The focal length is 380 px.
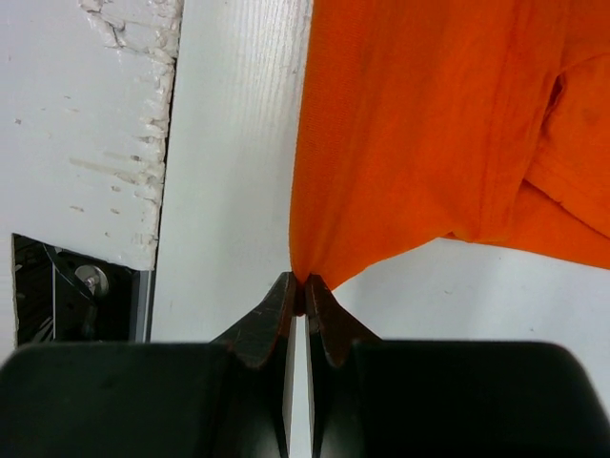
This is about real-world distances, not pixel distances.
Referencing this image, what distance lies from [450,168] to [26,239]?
1.090 feet

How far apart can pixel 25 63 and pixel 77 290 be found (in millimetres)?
173

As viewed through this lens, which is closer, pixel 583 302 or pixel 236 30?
pixel 236 30

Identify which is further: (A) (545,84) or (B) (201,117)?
(B) (201,117)

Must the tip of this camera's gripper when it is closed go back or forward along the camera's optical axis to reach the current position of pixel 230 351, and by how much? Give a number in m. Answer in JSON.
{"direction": "back", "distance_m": 0.112}

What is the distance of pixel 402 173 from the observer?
0.714ft

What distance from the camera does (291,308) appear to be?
0.106 meters

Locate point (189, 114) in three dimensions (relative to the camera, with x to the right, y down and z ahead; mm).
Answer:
(-77, -77, 257)

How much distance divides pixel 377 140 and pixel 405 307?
136mm

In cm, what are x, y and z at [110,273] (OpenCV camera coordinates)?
(-15.2, 3.6, 29.6)

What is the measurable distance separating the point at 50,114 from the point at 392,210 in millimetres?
253

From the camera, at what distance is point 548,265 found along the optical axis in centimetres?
25.4

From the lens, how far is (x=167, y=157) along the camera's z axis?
0.269 metres

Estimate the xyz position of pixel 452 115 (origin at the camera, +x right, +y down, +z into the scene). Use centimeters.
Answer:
(8.6, -6.4, 21.4)

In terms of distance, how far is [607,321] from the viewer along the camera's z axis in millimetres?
261

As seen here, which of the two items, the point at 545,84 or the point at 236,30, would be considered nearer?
the point at 545,84

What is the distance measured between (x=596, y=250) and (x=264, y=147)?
8.96 inches

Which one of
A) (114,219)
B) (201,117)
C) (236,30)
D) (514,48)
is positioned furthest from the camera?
(114,219)

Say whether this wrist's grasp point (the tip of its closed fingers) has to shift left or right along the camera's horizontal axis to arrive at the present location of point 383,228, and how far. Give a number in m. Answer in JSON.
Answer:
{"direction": "right", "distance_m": 0.049}

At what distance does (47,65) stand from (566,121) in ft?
1.110

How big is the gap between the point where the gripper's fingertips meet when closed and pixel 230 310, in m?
0.169

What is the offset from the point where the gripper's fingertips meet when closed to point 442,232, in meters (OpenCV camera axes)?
(0.090, -0.018, 0.091)

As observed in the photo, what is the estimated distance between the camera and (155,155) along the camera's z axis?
0.878ft

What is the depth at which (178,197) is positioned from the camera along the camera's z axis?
27.7 cm

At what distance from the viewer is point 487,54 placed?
8.10 inches

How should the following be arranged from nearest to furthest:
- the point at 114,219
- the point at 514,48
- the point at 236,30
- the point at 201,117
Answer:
the point at 514,48, the point at 236,30, the point at 201,117, the point at 114,219

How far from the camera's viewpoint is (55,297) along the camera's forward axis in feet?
1.023
